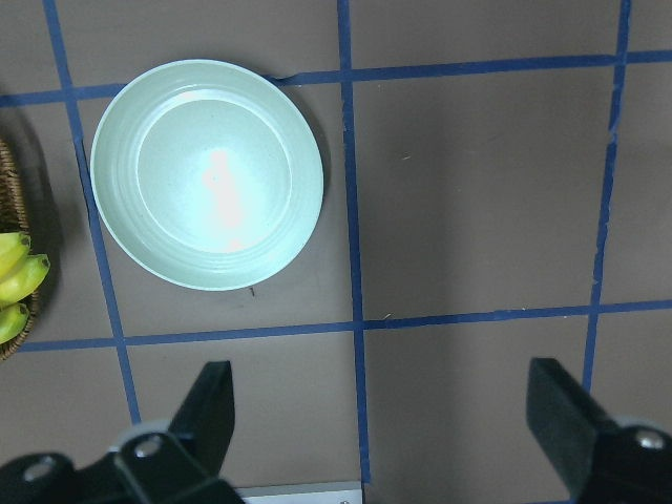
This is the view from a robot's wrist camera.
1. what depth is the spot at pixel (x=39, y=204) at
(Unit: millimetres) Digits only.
446
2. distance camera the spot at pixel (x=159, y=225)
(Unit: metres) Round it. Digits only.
0.45
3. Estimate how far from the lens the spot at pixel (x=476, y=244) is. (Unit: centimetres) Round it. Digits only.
47
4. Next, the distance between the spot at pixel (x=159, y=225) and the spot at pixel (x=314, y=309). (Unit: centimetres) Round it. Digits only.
17
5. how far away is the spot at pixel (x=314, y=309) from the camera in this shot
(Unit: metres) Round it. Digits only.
0.49
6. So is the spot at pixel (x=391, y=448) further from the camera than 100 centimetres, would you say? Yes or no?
no
